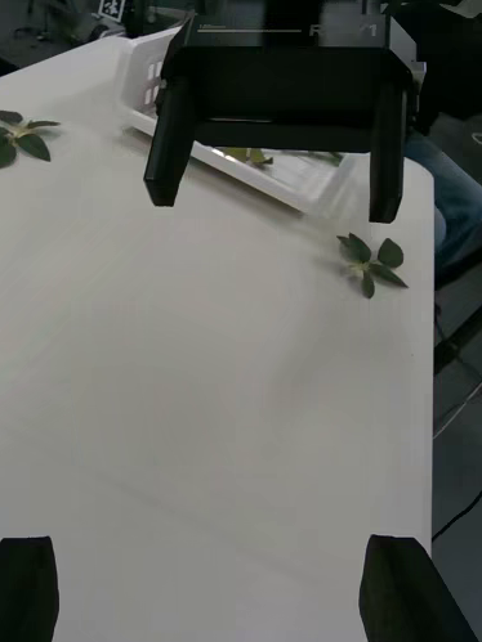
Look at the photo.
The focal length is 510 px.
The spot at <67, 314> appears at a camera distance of 18.8 inches.
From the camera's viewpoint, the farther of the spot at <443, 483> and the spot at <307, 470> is the spot at <443, 483>.
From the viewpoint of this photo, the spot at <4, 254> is 19.8 inches away.
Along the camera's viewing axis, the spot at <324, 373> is 21.0 inches out.
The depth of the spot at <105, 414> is 16.4 inches.
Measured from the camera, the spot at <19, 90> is 29.3 inches away.
